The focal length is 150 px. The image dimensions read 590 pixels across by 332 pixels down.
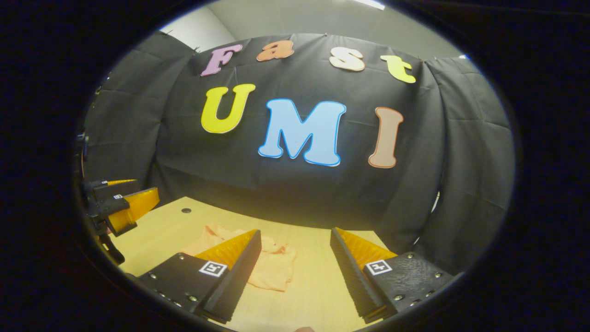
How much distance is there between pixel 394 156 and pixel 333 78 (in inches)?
19.72

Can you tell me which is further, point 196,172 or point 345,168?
point 196,172

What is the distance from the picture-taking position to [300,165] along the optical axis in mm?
610

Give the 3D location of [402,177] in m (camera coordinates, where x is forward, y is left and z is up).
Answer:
(0.569, -0.515, -0.039)

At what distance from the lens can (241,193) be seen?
66.5 centimetres

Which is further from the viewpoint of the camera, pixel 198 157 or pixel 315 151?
pixel 198 157

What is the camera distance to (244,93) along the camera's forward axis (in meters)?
0.621

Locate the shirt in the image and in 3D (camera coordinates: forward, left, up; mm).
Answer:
[273,270], at (341, 67, -342)

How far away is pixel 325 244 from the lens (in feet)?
1.760

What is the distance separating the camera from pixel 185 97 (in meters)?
0.614

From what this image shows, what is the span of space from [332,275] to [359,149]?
21.76 inches

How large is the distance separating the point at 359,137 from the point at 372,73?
41.9cm

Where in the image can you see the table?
(152,230)

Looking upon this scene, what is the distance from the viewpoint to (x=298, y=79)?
0.582 meters

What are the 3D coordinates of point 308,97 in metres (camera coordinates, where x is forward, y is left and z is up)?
(0.582, -0.057, 0.368)

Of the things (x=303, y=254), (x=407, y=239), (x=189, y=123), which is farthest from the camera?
(x=189, y=123)

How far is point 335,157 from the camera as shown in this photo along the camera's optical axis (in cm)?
58.2

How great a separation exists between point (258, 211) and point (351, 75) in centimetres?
88.8

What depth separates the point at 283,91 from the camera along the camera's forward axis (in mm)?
599
